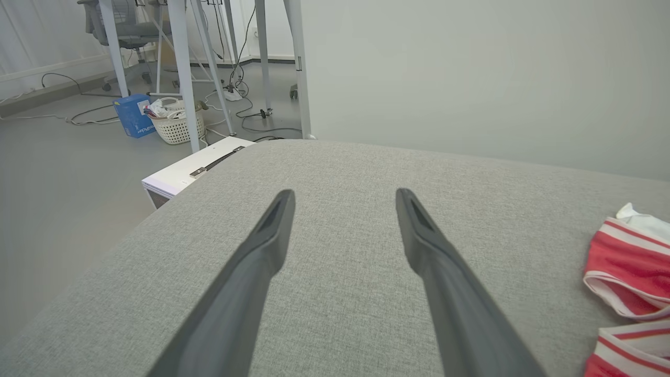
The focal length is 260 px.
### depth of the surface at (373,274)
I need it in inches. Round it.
The camera is 9in from the surface at (373,274).

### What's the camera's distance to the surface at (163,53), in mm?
The depth is 2036mm.

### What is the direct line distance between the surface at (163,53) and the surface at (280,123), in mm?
About 1412mm.

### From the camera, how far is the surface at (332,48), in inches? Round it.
23in or so.

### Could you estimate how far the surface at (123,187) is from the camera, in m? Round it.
Looks like 0.99m.

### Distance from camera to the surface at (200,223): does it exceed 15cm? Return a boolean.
True

